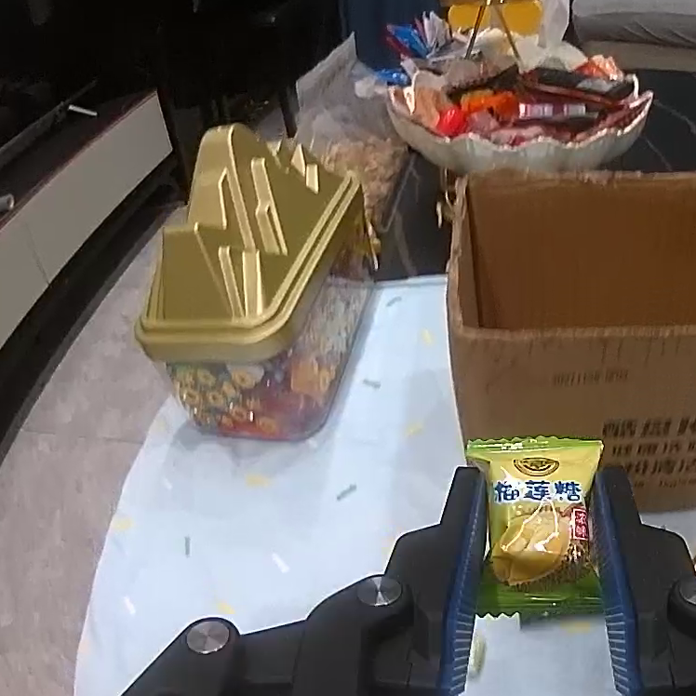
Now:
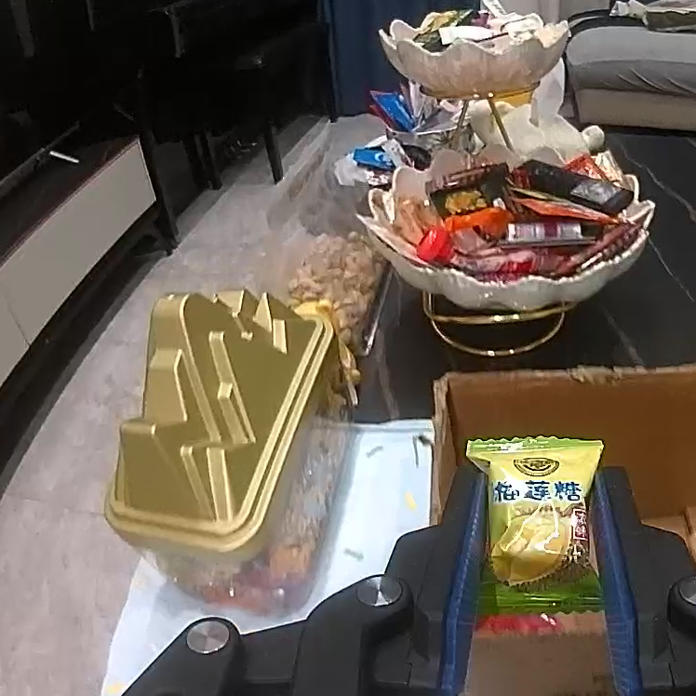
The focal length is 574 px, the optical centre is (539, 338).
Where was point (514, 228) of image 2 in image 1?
[524, 107]
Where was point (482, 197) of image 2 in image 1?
[494, 93]
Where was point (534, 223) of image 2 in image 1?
[543, 103]
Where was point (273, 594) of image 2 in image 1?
[292, 416]
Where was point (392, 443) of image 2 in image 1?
[410, 295]
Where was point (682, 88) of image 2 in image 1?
[686, 40]
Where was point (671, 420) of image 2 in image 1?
[669, 228]
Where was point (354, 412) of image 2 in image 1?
[374, 275]
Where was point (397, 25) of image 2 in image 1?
out of view
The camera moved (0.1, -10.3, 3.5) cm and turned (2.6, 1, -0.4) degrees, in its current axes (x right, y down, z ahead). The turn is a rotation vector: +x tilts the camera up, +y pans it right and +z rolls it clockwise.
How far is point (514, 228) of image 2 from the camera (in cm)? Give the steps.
In image 1: (524, 107)
Lens distortion: too large to triangulate
Depth ≈ 49.6 cm
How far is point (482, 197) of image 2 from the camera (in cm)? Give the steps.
In image 1: (494, 93)
Lens distortion: too large to triangulate
Depth ≈ 58.3 cm
